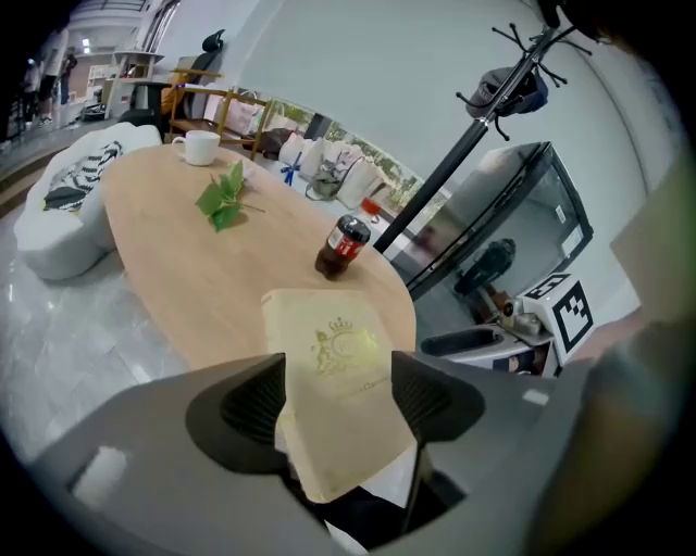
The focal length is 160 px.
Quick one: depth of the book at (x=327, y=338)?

183 mm.

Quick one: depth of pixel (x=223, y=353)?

148 mm.

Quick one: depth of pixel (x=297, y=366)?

146 mm.

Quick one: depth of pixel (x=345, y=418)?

133 mm.

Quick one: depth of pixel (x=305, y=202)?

486 mm.

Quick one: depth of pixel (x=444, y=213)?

641 mm.

